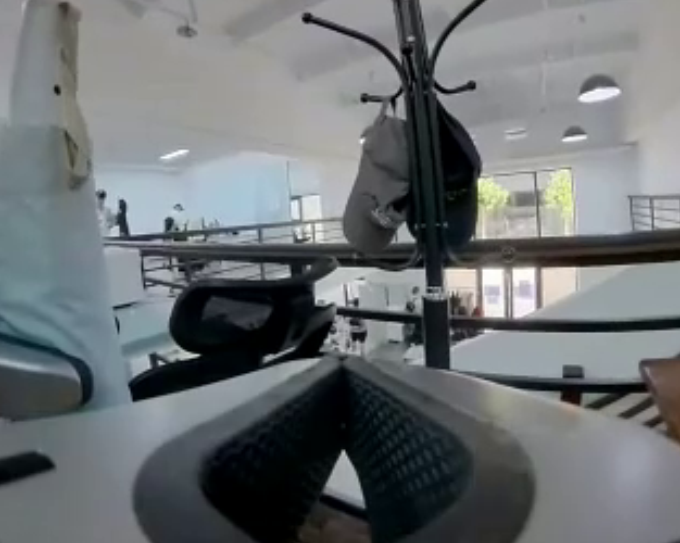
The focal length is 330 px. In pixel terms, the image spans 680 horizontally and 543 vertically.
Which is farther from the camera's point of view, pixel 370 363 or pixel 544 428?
pixel 370 363

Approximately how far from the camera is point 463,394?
8.6 centimetres

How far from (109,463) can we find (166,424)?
17 mm

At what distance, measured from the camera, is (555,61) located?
3.828 meters

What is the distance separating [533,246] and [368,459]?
0.872 m

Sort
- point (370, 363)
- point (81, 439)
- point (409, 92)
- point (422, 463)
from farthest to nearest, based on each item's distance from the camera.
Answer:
point (409, 92) → point (370, 363) → point (422, 463) → point (81, 439)

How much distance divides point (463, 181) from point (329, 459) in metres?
0.566

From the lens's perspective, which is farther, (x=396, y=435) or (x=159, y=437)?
(x=396, y=435)

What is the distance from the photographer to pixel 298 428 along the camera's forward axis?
0.090m

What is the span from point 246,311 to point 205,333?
0.084 metres

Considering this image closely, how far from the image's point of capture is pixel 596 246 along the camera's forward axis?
0.721m

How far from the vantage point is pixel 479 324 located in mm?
956

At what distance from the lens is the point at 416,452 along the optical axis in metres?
0.081

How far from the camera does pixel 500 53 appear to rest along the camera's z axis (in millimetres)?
3882

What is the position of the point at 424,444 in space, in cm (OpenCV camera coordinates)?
(2.1, 4.3, 7.8)

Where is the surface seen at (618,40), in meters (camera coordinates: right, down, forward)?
(3.966, -3.039, 3.025)

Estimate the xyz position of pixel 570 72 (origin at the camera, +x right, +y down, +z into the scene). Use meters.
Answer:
(3.703, -2.993, 3.938)

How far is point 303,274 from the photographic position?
2.025 feet

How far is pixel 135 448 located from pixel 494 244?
93.0 centimetres

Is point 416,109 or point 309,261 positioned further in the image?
point 309,261

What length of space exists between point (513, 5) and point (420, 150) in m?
4.314

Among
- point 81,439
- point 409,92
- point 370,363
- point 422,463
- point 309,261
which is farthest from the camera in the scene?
point 309,261

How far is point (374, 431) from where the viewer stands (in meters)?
0.098
